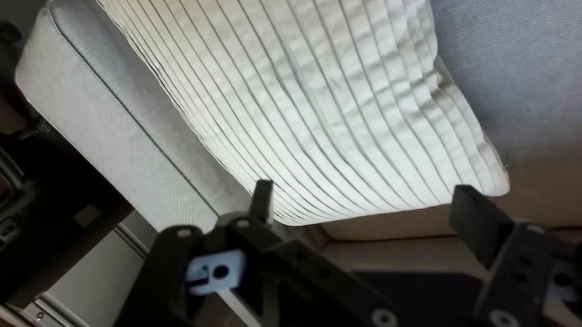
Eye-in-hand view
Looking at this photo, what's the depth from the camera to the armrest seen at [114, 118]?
The armrest seen at [114, 118] sits about 46.8 cm away.
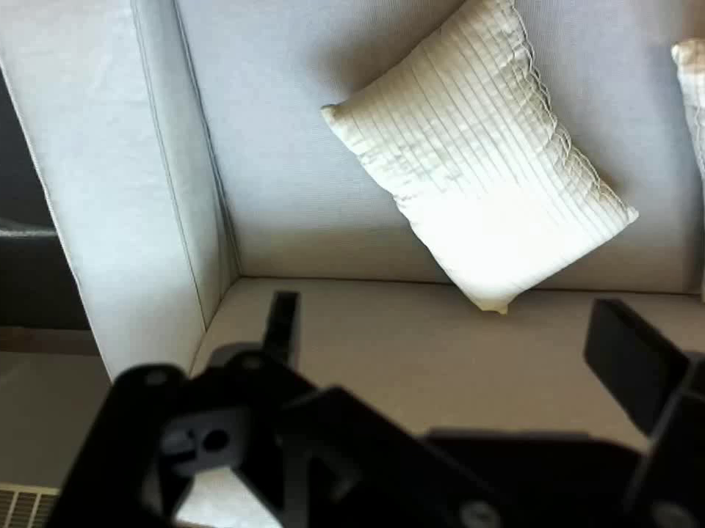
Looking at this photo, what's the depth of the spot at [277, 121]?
The spot at [277, 121] sits about 84.2 cm away.
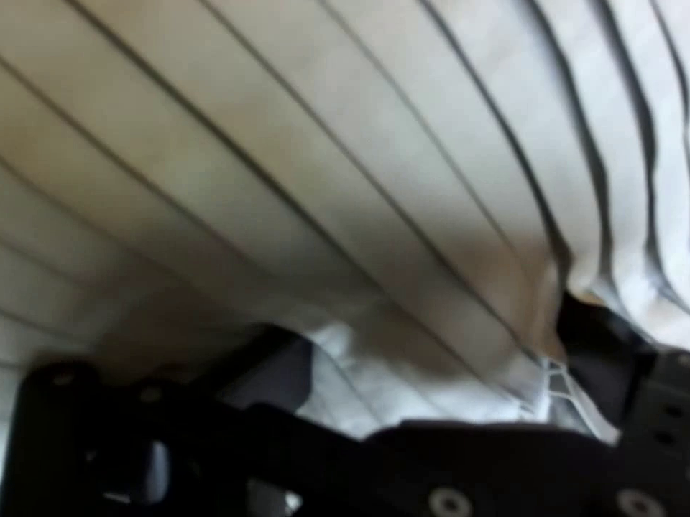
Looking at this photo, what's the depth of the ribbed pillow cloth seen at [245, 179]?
The ribbed pillow cloth seen at [245, 179] sits about 11.2 cm away.
